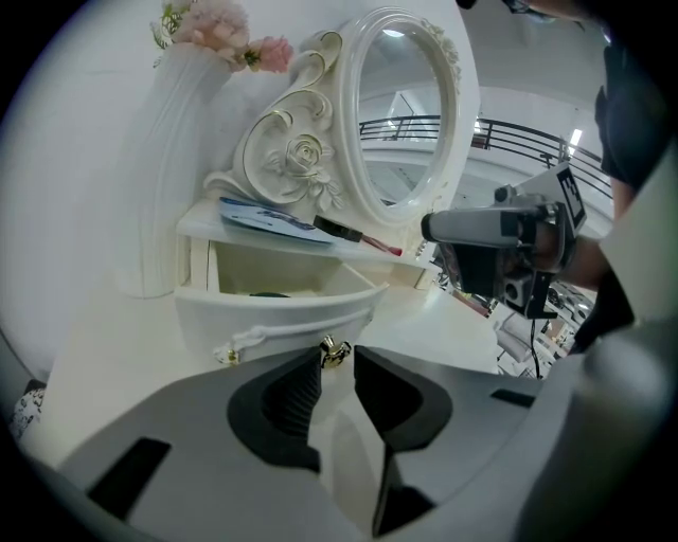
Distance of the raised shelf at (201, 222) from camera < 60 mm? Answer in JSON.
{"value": false}
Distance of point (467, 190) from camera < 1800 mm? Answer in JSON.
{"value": false}
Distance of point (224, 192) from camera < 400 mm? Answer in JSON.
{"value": true}
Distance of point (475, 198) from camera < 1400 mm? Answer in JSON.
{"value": false}
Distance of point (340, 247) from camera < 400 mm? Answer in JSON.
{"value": true}
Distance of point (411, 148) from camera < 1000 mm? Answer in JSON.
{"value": false}
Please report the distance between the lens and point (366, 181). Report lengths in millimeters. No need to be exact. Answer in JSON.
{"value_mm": 297}
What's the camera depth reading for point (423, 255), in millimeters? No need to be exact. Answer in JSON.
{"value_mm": 545}
